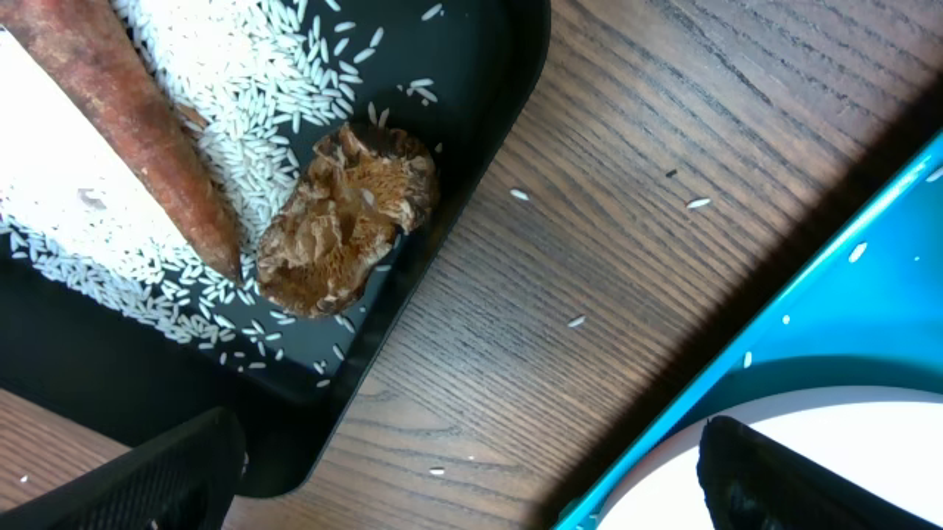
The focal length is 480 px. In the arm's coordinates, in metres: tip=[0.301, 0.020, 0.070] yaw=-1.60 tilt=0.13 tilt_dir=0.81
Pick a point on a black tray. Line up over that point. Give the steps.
Black tray: pixel (93, 365)
Going straight down, the gripper lands at: (491, 282)
Gap right in the picture ≈ -0.143 m
Gap up in the picture ≈ -0.031 m
Picture right, in the arm's axes = (cos(yaw), sin(yaw)) = (cos(-1.60), sin(-1.60)) = (-0.029, -1.000)
Picture up, in the arm's axes = (-sin(yaw), cos(yaw)) = (1.000, -0.029)
Move = gap right · picture right + gap up · picture up = -0.143 · (-0.029, -1.000) + (-0.031) · (1.000, -0.029) = (-0.027, 0.144) m
Target = tip + move = (0.301, 0.020) + (-0.027, 0.144) = (0.274, 0.164) m
Length of the move = √((-0.027)² + 0.144²) = 0.147 m
Lined up already (within 0.02 m)? 0.147 ≥ 0.02, so no
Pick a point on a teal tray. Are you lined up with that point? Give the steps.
Teal tray: pixel (846, 330)
Going straight down, the gripper lands at: (491, 282)
Gap right in the picture ≈ 0.118 m
Gap up in the picture ≈ -0.009 m
Picture right, in the arm's axes = (cos(yaw), sin(yaw)) = (cos(-1.60), sin(-1.60)) = (-0.029, -1.000)
Picture up, in the arm's axes = (-sin(yaw), cos(yaw)) = (1.000, -0.029)
Move = gap right · picture right + gap up · picture up = 0.118 · (-0.029, -1.000) + (-0.009) · (1.000, -0.029) = (-0.012, -0.118) m
Target = tip + move = (0.301, 0.020) + (-0.012, -0.118) = (0.289, -0.098) m
Length of the move = √((-0.012)² + (-0.118)²) = 0.119 m
Lined up (within 0.02 m)? 0.119 ≥ 0.02, so no
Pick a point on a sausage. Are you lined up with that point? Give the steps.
Sausage: pixel (69, 34)
Going straight down, the gripper lands at: (491, 282)
Gap right in the picture ≈ -0.113 m
Gap up in the picture ≈ 0.078 m
Picture right, in the arm's axes = (cos(yaw), sin(yaw)) = (cos(-1.60), sin(-1.60)) = (-0.029, -1.000)
Picture up, in the arm's axes = (-sin(yaw), cos(yaw)) = (1.000, -0.029)
Move = gap right · picture right + gap up · picture up = -0.113 · (-0.029, -1.000) + 0.078 · (1.000, -0.029) = (0.081, 0.111) m
Target = tip + move = (0.301, 0.020) + (0.081, 0.111) = (0.382, 0.131) m
Length of the move = √(0.081² + 0.111²) = 0.137 m
Lined up (within 0.02 m)? 0.137 ≥ 0.02, so no
